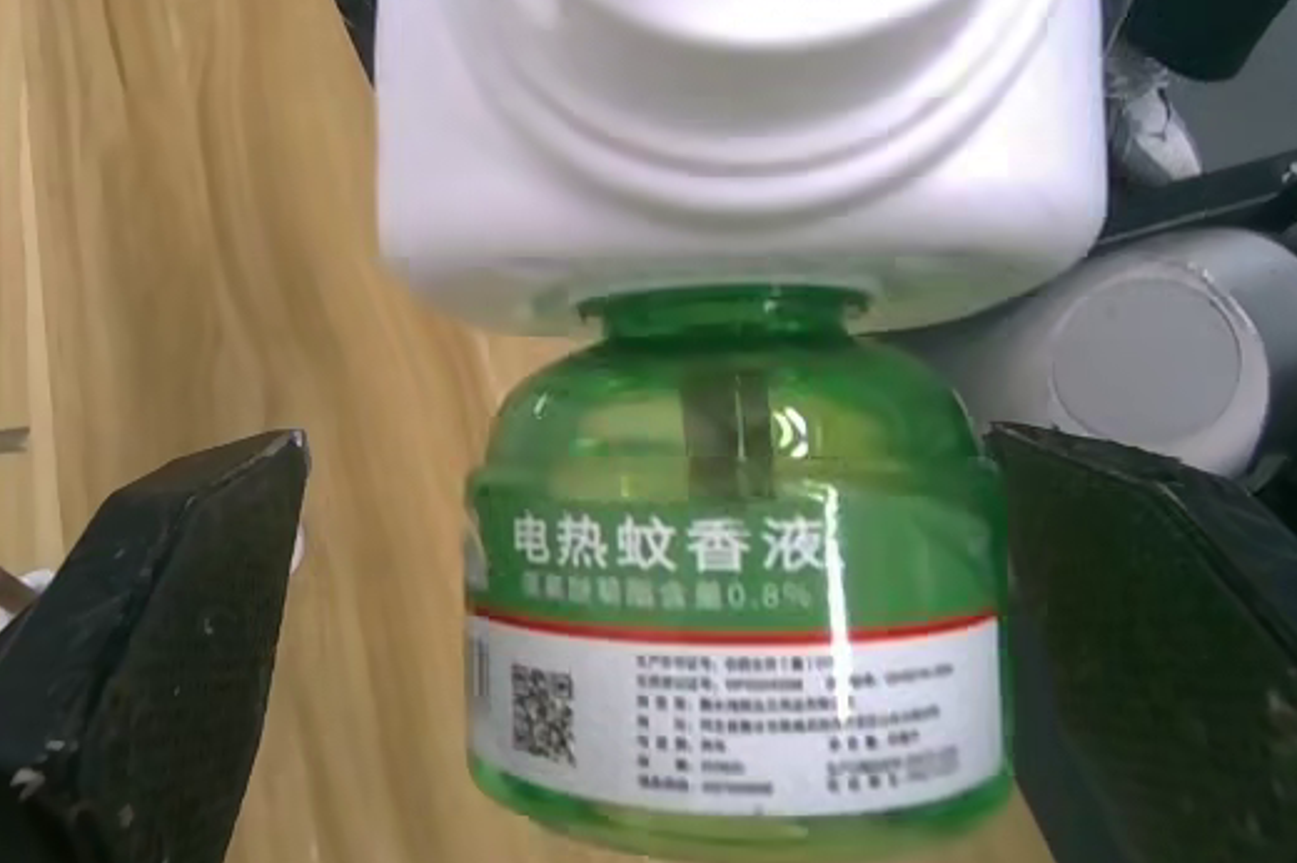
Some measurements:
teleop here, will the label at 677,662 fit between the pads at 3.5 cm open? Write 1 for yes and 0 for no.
1
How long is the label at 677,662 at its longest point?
4.2 cm
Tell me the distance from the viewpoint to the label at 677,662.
6.9 cm
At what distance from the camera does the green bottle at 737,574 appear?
6.9 cm
